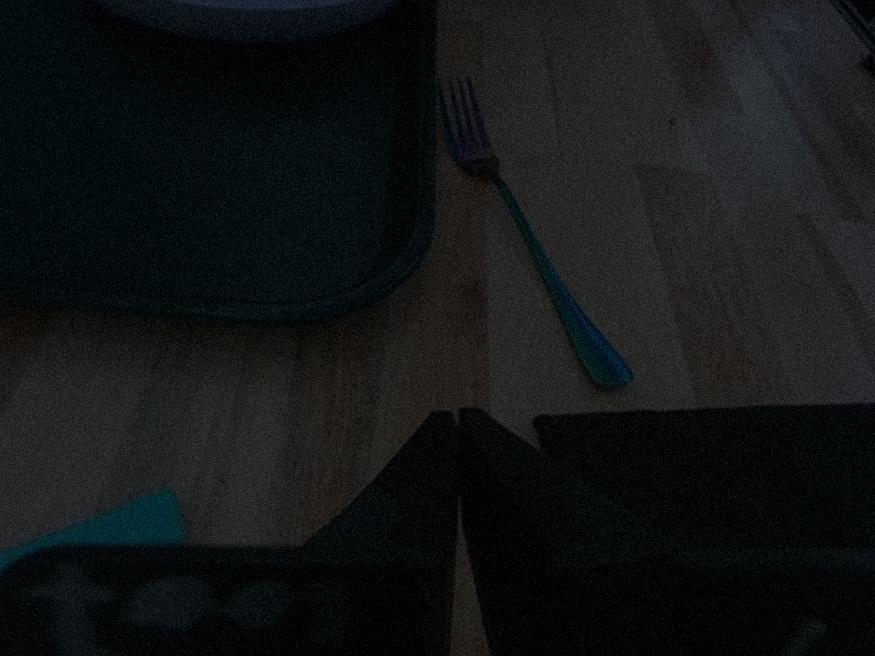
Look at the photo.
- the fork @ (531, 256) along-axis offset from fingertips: 18.2 centimetres.
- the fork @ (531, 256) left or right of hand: Right.
